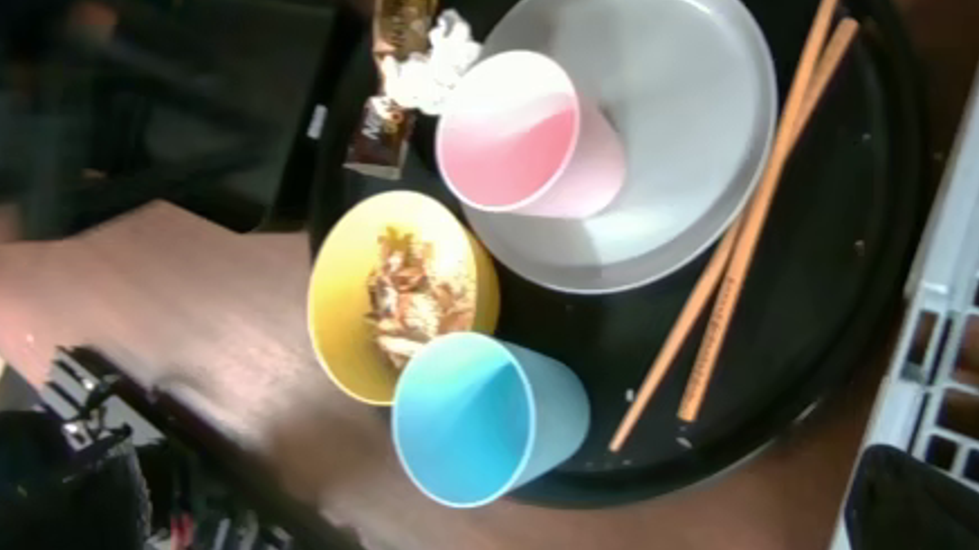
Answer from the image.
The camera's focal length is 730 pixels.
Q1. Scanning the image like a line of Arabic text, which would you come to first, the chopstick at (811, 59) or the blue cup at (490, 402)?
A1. the chopstick

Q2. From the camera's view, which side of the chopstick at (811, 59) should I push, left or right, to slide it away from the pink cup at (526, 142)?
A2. left

